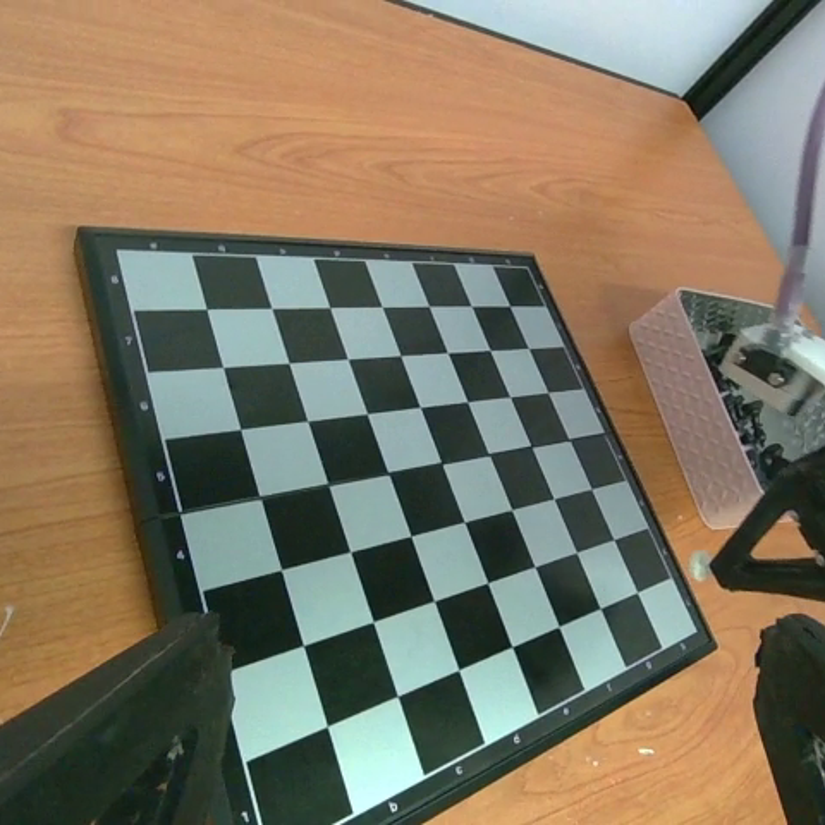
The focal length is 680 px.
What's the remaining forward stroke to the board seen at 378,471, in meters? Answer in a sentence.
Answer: Depth-wise, along the approach, the board seen at 378,471 lies in front of the fingers by 0.208 meters.
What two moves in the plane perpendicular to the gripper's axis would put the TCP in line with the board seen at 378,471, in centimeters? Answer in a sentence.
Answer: The sideways and vertical offset from the gripper's axis to the board seen at 378,471 is 5.5 centimeters to the left and 8.8 centimeters down.
